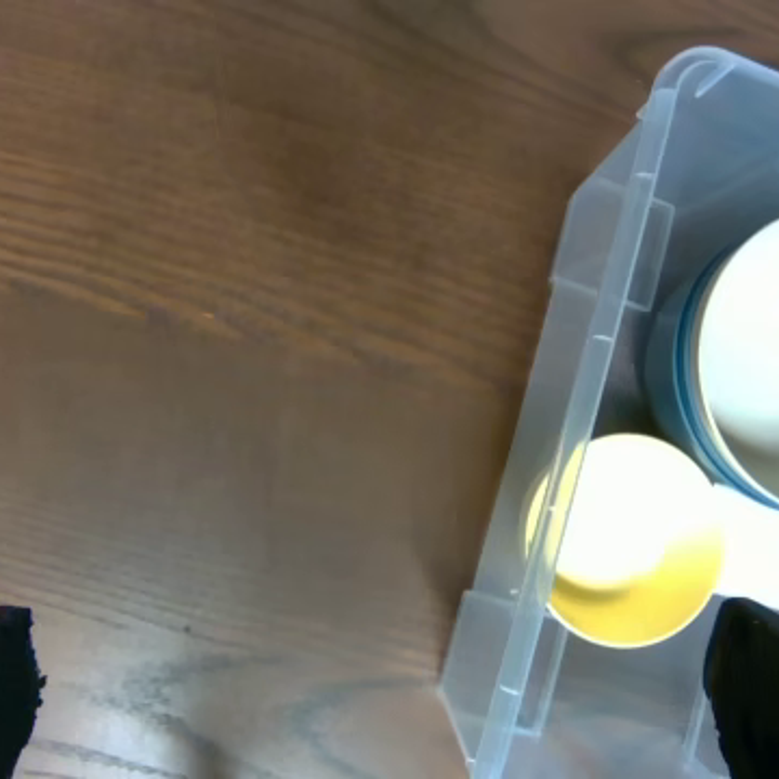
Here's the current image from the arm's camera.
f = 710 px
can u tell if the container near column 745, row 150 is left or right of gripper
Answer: right
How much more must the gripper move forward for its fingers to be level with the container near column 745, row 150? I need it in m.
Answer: 0.338 m
